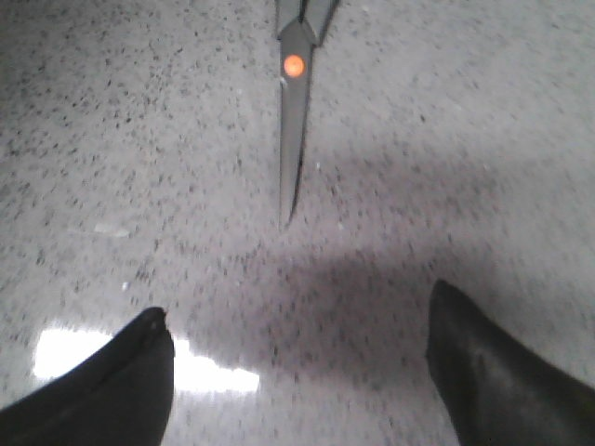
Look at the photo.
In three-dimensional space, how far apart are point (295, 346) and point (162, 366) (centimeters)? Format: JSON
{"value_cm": 11.7}
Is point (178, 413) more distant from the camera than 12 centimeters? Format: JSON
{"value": true}
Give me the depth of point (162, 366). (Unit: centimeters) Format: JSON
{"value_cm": 10.6}
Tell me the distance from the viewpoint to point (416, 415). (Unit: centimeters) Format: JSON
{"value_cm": 21.3}
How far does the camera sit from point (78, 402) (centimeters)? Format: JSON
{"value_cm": 7.4}
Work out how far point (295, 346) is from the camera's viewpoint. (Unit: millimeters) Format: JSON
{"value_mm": 216}
